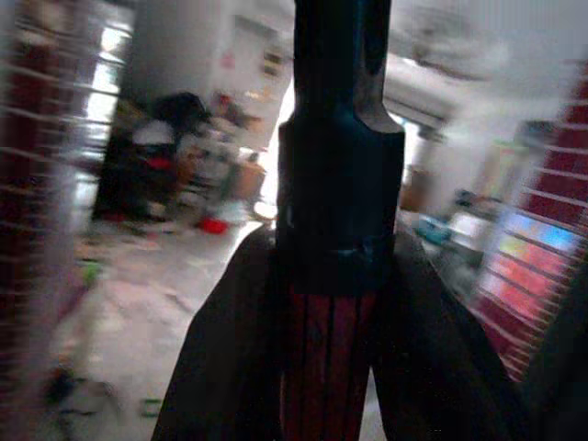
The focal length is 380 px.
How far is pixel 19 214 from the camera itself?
0.48m

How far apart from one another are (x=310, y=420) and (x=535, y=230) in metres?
0.84

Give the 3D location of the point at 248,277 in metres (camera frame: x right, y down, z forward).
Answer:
(-0.009, 0.011, 0.070)

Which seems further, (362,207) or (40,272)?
(40,272)

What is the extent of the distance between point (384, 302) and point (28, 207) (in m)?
0.55

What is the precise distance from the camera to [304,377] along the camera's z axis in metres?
0.08

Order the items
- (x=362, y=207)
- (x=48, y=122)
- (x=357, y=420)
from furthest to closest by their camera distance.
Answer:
(x=48, y=122) → (x=357, y=420) → (x=362, y=207)

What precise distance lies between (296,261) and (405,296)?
2.0 cm

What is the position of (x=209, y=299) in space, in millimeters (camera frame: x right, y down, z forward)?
(-17, 16, 72)

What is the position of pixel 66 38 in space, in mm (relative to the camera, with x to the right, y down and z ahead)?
(-271, -213, 441)

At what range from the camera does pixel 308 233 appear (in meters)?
0.07

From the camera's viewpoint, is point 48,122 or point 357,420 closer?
point 357,420

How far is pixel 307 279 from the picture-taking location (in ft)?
0.23

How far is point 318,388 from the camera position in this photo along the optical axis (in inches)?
3.18

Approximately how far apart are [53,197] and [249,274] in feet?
1.71

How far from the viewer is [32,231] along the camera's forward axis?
1.618 feet

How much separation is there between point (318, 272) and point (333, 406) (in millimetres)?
36

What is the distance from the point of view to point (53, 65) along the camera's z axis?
0.44 metres

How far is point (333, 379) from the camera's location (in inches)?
3.12

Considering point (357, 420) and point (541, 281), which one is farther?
point (541, 281)

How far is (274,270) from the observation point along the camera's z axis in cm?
7.2

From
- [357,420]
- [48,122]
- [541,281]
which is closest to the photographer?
[357,420]

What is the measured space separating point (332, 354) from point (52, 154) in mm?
517
